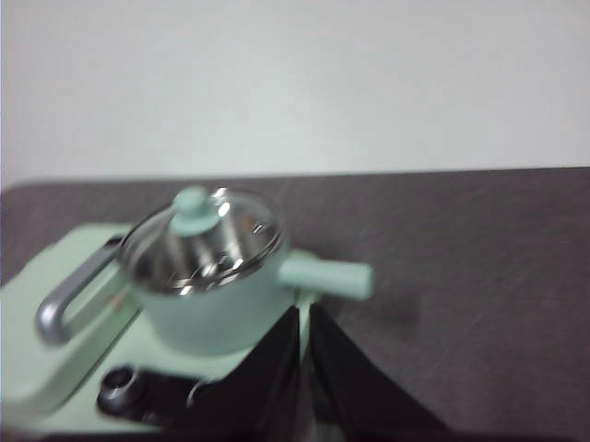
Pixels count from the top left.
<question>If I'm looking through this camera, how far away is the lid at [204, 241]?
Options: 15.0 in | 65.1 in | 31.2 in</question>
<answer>15.0 in</answer>
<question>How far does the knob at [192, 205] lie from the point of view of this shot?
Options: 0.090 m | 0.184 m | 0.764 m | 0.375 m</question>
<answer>0.375 m</answer>
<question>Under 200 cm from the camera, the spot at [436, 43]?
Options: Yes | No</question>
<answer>Yes</answer>
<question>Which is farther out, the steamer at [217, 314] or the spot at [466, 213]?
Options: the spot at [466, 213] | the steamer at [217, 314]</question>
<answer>the spot at [466, 213]</answer>
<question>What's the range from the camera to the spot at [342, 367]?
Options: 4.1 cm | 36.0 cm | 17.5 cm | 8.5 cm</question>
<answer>8.5 cm</answer>
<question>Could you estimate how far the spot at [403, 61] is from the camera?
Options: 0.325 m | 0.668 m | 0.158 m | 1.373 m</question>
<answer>0.668 m</answer>
